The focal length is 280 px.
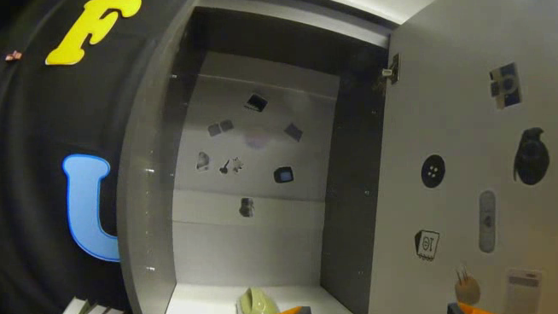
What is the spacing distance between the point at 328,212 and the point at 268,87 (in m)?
0.384

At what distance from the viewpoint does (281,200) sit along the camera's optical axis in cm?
64.2

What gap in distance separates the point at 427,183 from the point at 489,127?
108mm

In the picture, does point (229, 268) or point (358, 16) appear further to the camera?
point (229, 268)

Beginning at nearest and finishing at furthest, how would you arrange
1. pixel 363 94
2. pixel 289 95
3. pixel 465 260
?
1. pixel 465 260
2. pixel 363 94
3. pixel 289 95

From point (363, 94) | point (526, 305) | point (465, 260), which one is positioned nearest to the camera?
point (526, 305)

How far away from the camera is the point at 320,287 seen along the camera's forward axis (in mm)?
587

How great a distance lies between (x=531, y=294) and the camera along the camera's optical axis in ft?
0.378

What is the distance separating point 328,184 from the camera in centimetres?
64.3

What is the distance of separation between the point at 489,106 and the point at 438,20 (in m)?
0.200

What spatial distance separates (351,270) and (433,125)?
0.341 meters

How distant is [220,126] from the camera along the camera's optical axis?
64.6cm

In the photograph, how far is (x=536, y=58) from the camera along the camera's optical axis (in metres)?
0.148

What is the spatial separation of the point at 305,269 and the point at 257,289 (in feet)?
0.594

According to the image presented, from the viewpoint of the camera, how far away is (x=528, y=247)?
0.133 metres

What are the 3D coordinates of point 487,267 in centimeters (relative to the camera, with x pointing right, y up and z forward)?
(17.6, -11.2, 16.8)

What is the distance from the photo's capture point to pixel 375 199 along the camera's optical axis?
16.29 inches

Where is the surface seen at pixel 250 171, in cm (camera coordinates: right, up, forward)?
(-6.8, -3.8, 64.2)

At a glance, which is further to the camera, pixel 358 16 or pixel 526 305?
pixel 358 16

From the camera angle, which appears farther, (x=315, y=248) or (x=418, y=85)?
(x=315, y=248)

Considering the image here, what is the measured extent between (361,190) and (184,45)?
0.438 m

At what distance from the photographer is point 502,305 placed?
0.138 m

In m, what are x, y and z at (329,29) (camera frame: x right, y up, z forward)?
(0.070, 0.258, 0.434)
